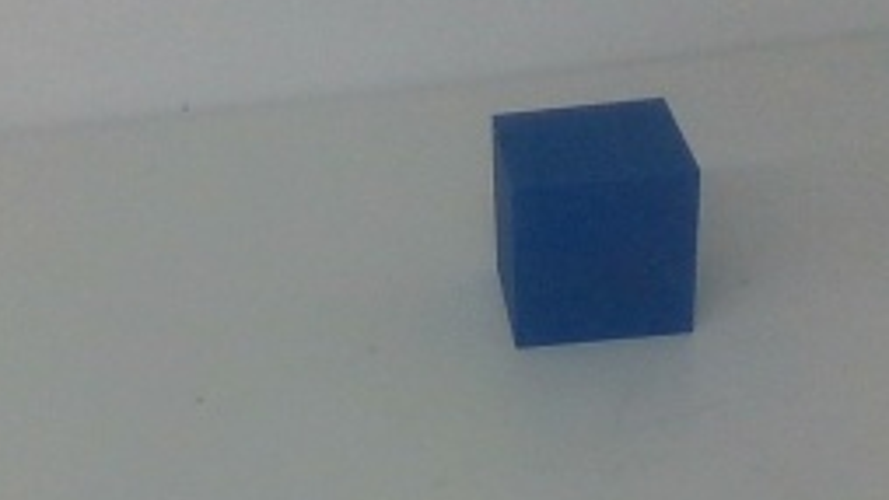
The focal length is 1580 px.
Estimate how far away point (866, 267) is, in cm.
46.6
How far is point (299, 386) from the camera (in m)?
0.448
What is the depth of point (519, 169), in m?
0.429
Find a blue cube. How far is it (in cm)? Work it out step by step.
Location: (593, 159)
Edges: (587, 105), (609, 338)
Size in pixels = sqrt((609 - 587)**2 + (338 - 105)**2) = 234 px
True size ~ 6.8 cm
Depth = focal length * true size / size in pixels = 1580 * 6.8 / 234 = 45.9 cm
